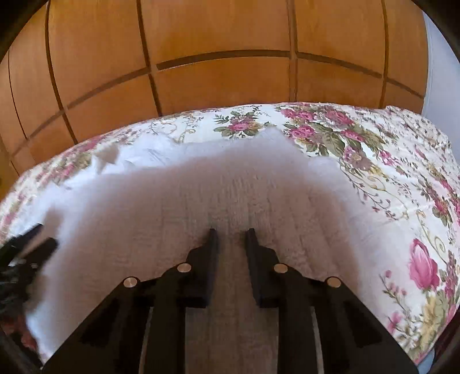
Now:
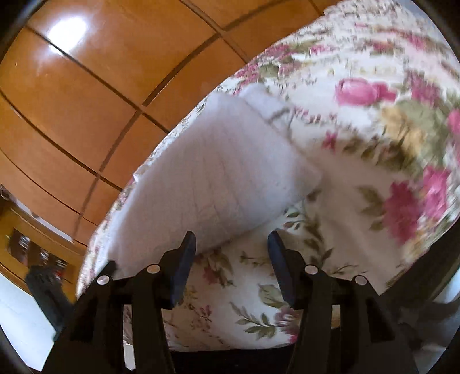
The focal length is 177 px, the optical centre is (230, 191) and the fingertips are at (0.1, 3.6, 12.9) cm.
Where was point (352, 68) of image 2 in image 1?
[421, 223]
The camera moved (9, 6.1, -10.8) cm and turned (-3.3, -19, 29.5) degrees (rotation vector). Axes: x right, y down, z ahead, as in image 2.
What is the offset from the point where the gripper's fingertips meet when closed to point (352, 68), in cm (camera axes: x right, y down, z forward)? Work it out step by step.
Match in image 1: (421, 223)
Lens distortion: too large to triangulate
Depth ≈ 13.8 cm
Right of the camera ≈ 15.1 cm
Down from the camera ≈ -15.3 cm
Offset = (right, down, depth) − fingertips = (15.1, -15.3, 13.8) − (0.1, 3.6, 12.9) = (15.0, -18.9, 0.9) cm
Between the fingers? no
